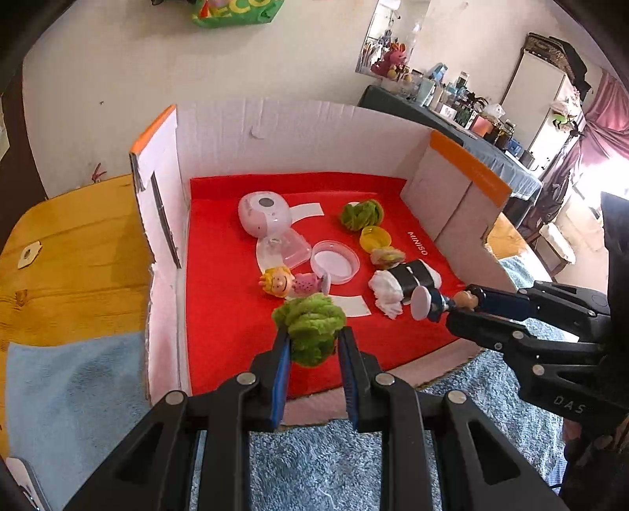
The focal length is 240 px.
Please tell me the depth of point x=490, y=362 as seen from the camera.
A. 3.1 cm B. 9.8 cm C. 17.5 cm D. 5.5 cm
C
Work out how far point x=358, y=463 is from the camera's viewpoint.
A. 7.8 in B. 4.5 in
B
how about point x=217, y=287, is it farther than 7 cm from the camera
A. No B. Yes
B
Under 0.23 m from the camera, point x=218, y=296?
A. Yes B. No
A
